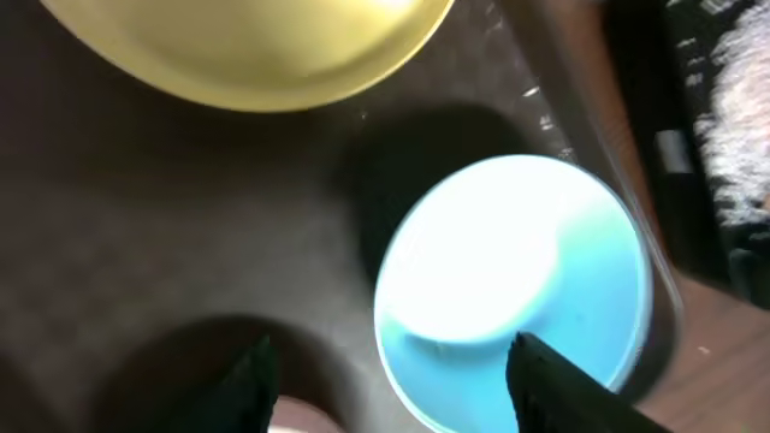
Operator: Say the light blue bowl located at x=590, y=319 slides left. Does it end up farther from the gripper?
a. No
b. Yes
Robot: a
Operator: the move from the round yellow plate located at x=242, y=54 to the light blue bowl located at x=590, y=319 in camera left/right, up/down, forward/back?
a. left: 6 inches, down: 5 inches, forward: 1 inch
b. right: 6 inches, up: 5 inches, forward: 1 inch
c. right: 6 inches, down: 5 inches, forward: 1 inch
d. left: 6 inches, up: 5 inches, forward: 1 inch
Robot: c
